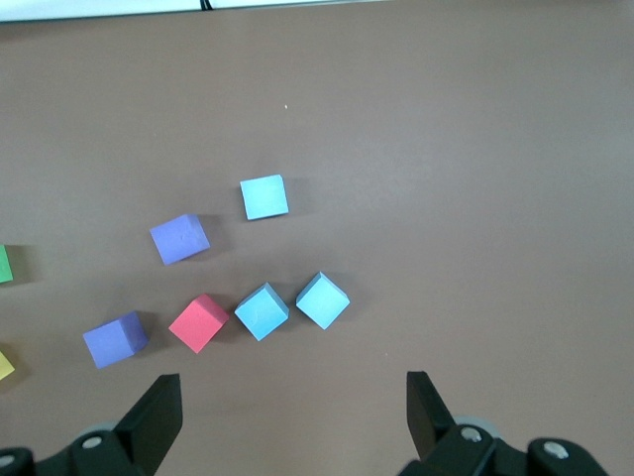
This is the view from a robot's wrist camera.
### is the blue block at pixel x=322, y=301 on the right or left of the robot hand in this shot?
right

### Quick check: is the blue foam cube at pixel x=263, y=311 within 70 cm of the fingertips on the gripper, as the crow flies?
yes

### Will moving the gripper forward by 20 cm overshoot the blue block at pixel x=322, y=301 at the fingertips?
no

